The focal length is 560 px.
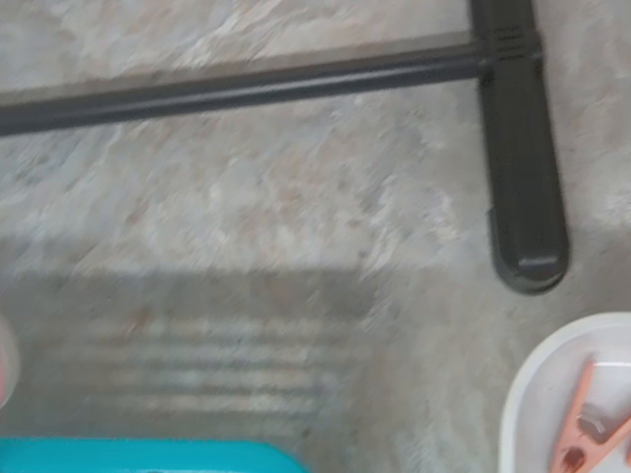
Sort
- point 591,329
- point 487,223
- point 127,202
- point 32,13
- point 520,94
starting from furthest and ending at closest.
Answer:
point 32,13 → point 127,202 → point 487,223 → point 520,94 → point 591,329

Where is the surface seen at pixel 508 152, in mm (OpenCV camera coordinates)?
(98, -40, 270)

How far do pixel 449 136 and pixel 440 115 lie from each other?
0.045 feet

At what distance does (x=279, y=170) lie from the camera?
13.70 inches

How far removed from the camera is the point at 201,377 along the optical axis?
34.1 cm

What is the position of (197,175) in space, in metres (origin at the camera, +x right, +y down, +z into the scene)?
(-0.070, -0.037, 0.364)

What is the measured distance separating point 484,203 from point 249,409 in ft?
0.549

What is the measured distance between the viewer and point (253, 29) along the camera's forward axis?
373 millimetres

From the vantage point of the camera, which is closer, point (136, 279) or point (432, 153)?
point (432, 153)

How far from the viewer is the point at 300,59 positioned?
0.358 metres

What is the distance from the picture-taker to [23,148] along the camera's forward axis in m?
0.408

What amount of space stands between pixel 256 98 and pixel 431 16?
0.118 m

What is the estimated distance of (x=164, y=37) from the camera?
1.290 feet

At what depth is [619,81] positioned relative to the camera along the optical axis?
294mm

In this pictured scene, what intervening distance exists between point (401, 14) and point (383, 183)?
10.4 centimetres

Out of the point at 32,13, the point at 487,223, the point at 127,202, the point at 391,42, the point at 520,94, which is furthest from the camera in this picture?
the point at 32,13

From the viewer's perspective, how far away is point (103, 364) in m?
0.361

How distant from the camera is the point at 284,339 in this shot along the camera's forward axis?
0.330 meters

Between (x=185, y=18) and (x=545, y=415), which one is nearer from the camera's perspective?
(x=545, y=415)

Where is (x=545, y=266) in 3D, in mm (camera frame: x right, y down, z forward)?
(112, 14, 259)

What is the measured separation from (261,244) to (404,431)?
0.127 meters

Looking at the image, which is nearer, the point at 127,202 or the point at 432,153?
the point at 432,153

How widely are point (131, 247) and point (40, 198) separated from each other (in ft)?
0.248
